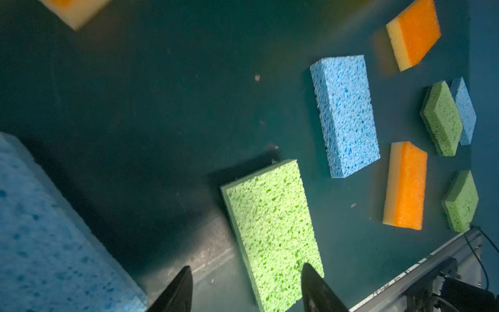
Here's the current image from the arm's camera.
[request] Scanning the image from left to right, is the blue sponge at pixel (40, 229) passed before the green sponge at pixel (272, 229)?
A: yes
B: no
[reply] A
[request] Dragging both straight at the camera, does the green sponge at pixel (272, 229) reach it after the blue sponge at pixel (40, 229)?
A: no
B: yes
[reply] B
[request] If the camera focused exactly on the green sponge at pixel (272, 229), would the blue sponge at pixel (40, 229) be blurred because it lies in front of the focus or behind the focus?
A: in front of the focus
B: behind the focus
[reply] A
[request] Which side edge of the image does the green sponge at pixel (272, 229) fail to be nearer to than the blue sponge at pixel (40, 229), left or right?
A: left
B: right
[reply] A
